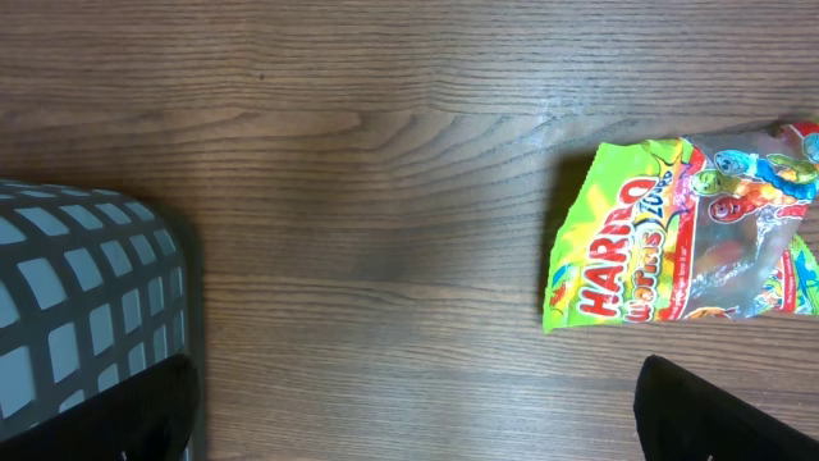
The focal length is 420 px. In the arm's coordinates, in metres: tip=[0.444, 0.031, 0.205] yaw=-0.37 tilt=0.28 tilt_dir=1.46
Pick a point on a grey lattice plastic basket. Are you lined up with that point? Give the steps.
Grey lattice plastic basket: at (92, 258)
Spot straight below the gripper: (431, 225)
Offset right in the image ~ -0.160 m
Offset up in the image ~ 0.000 m
Image right, in the arm's axes = (cos(yaw), sin(yaw)) = (cos(-0.37), sin(-0.37)) = (0.932, -0.362)
Image up, in the arm's axes = (-sin(yaw), cos(yaw)) = (0.362, 0.932)
Move = offset right * image right + offset up * image up = -0.160 * (0.932, -0.362) + 0.000 * (0.362, 0.932) = (-0.149, 0.058) m
Goal = tip + move = (0.444, 0.031) + (-0.149, 0.058) = (0.295, 0.089) m
Distance to move = sqrt((-0.149)**2 + 0.058**2) = 0.160 m
Lined up (within 0.02 m)? 0.160 >= 0.02, so no
